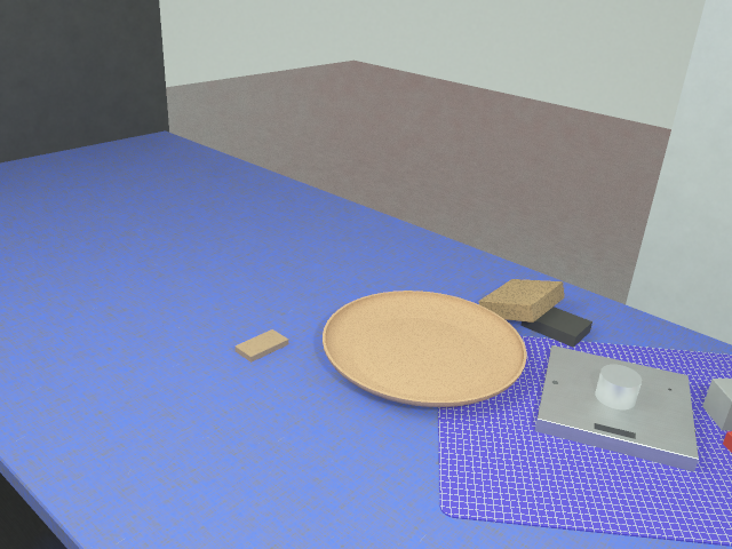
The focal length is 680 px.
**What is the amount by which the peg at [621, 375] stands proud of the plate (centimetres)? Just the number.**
3.3

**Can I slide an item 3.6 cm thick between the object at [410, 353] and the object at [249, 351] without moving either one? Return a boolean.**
True

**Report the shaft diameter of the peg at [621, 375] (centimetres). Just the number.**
4.8

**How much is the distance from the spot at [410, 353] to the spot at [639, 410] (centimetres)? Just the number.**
29.7

